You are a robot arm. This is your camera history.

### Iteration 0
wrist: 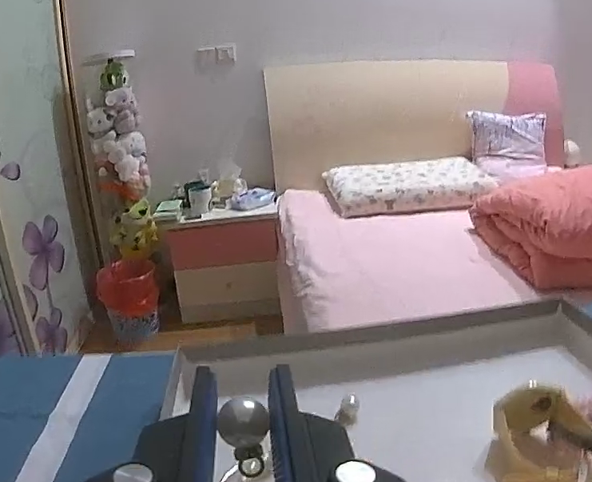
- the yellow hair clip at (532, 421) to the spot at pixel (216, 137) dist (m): 2.01
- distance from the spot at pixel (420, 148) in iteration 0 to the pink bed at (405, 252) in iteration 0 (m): 0.88

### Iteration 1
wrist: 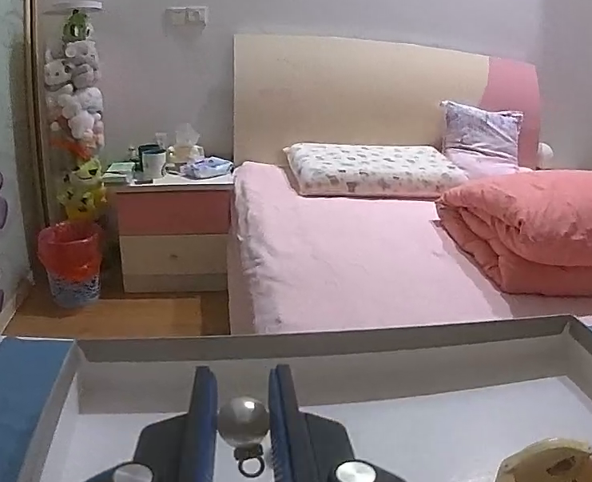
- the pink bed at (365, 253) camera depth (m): 1.26
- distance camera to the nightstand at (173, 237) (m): 1.80
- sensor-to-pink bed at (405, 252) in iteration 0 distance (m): 1.41
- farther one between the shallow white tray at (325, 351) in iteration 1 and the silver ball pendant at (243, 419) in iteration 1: shallow white tray
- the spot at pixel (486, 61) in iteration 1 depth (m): 2.04
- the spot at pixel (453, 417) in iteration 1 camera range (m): 0.25
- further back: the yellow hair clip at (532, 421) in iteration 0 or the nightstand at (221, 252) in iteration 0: nightstand
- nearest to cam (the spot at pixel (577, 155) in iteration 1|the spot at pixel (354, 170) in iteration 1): spot at pixel (354, 170) in iteration 1
